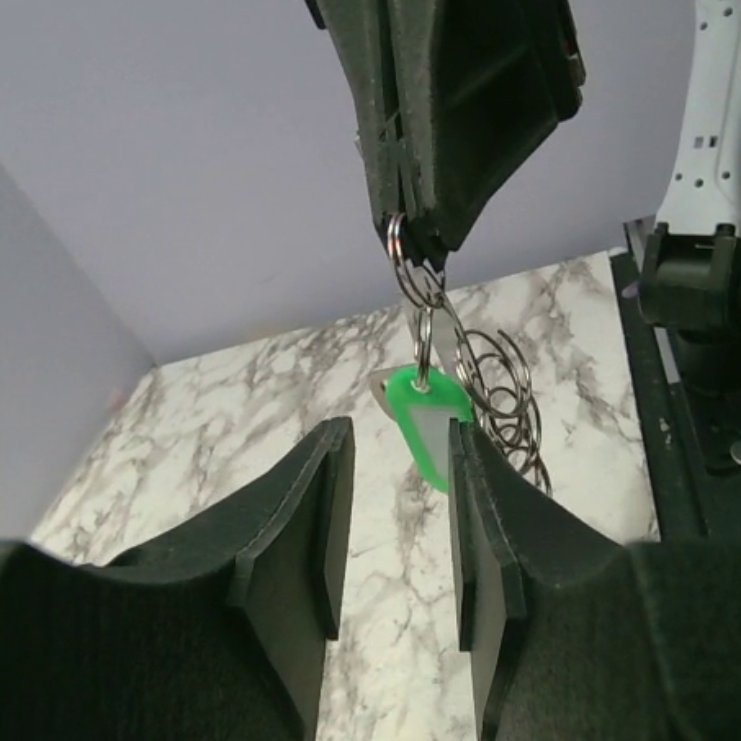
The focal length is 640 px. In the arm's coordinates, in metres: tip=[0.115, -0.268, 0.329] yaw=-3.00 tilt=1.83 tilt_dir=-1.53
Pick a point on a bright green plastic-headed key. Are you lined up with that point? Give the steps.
Bright green plastic-headed key: at (421, 413)
Spot straight below the gripper: below the image
Gap right in the image ≈ 0.004 m
Gap up in the image ≈ 0.012 m
Image right, in the arm's axes = (cos(yaw), sin(yaw)) = (cos(-3.00), sin(-3.00)) = (-0.990, -0.141)
Image up, in the arm's axes = (-sin(yaw), cos(yaw)) = (0.141, -0.990)
Move = gap right × image right + gap up × image up = 0.004 × (-0.990, -0.141) + 0.012 × (0.141, -0.990) = (-0.002, -0.012) m
New position = tip + move = (0.115, -0.268) + (-0.002, -0.012) = (0.113, -0.280) m
Length of the move = √((-0.002)² + (-0.012)²) = 0.012 m
Lined up (within 0.02 m)? 0.012 < 0.02, so yes
